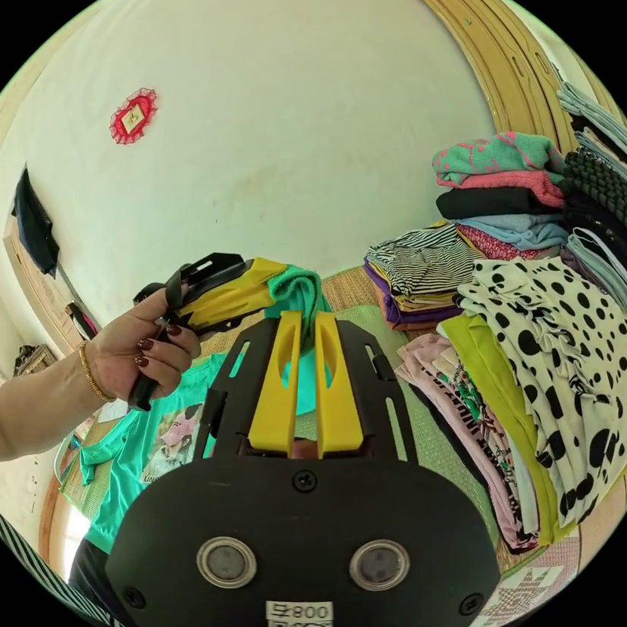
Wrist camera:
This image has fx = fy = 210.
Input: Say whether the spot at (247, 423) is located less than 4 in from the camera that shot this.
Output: yep
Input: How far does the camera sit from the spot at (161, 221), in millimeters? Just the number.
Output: 653
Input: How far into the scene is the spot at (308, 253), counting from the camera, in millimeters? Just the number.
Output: 779
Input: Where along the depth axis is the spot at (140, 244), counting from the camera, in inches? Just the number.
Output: 27.0
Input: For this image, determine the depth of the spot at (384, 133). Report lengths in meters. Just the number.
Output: 0.553
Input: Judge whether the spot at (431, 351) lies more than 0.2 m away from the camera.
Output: yep
